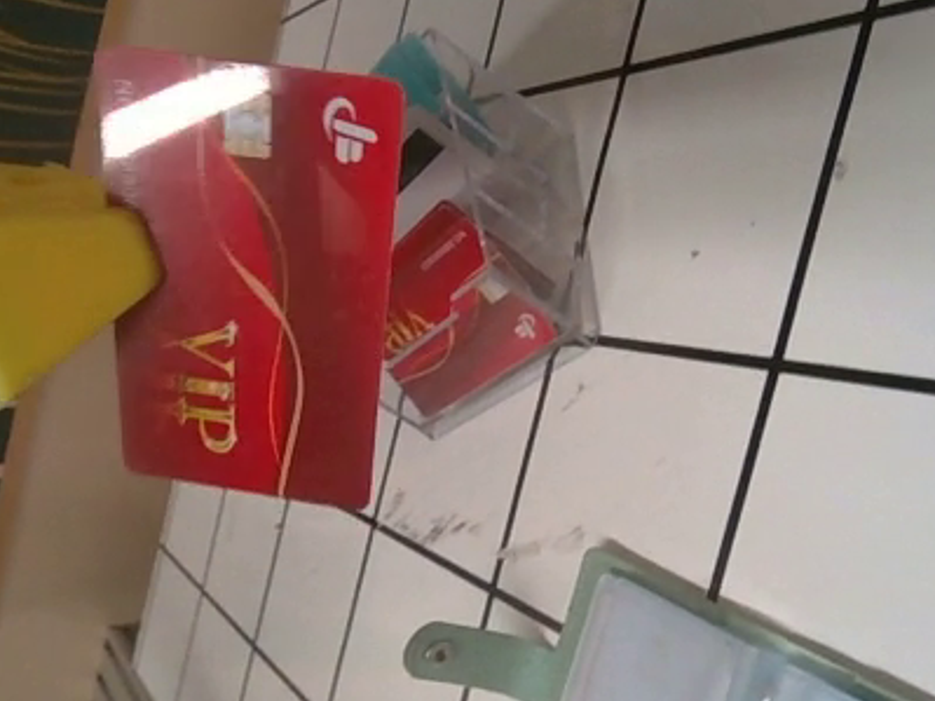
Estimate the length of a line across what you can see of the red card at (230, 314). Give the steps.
Actual size ~ 8.1 cm
Edges: (216, 487), (252, 64)
Size in pixels = sqrt((252 - 216)**2 + (487 - 64)**2) = 425 px
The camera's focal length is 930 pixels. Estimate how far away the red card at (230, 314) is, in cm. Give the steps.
Depth = focal length * actual size / size in pixels = 930 * 8.1 / 425 = 17.7 cm
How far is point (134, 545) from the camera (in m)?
0.778
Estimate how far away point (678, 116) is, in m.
0.311
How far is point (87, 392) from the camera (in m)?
0.731
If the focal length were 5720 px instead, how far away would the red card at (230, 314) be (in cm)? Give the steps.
Depth = focal length * actual size / size in pixels = 5720 * 8.1 / 425 = 109.0 cm
